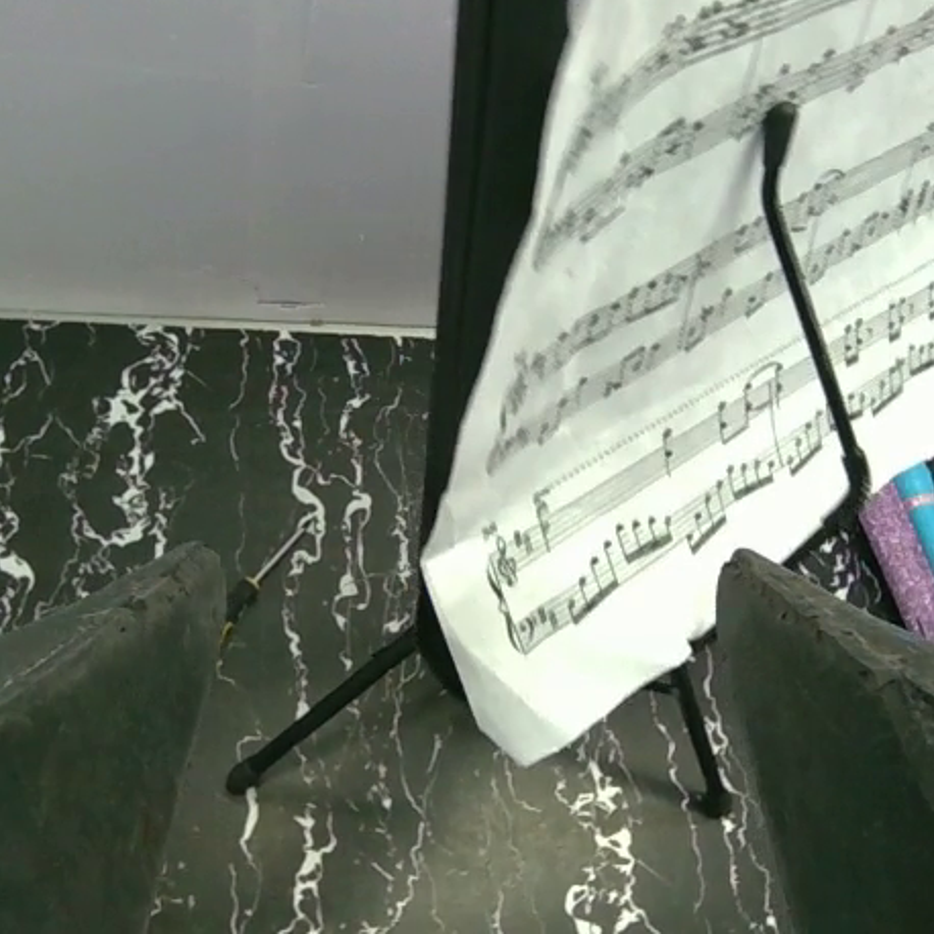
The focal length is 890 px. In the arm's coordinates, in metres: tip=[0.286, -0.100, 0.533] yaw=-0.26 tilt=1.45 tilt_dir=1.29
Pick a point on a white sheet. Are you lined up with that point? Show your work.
White sheet: at (735, 302)
Spot straight below the gripper: (289, 893)
Offset right in the image: about 0.064 m
Offset up in the image: about 0.076 m
Image right, in the arm's axes = (cos(yaw), sin(yaw)) = (cos(-0.26), sin(-0.26)) = (0.966, -0.257)
Image up, in the arm's axes = (-sin(yaw), cos(yaw)) = (0.257, 0.966)
Move = offset right * image right + offset up * image up = 0.064 * (0.966, -0.257) + 0.076 * (0.257, 0.966) = (0.081, 0.057) m
Goal = tip + move = (0.286, -0.100) + (0.081, 0.057) = (0.367, -0.043) m
Length of the move = sqrt(0.081^2 + 0.057^2) = 0.099 m
Lined up (within 0.02 m)? 0.099 >= 0.02, so no
